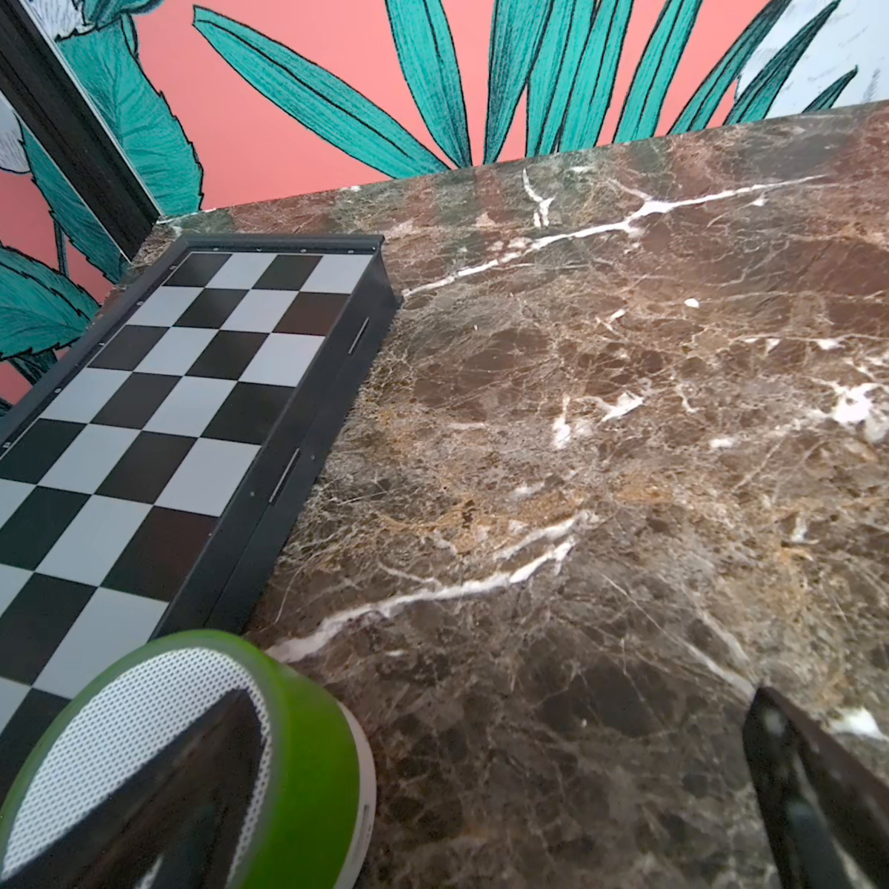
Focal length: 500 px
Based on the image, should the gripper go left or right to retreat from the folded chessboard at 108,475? Right.
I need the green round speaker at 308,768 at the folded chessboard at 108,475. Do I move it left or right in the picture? Left.
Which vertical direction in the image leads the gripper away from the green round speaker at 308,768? Up.
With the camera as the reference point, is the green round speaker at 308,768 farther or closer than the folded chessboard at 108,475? Closer.
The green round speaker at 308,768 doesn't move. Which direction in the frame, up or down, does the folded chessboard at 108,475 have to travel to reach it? Down.
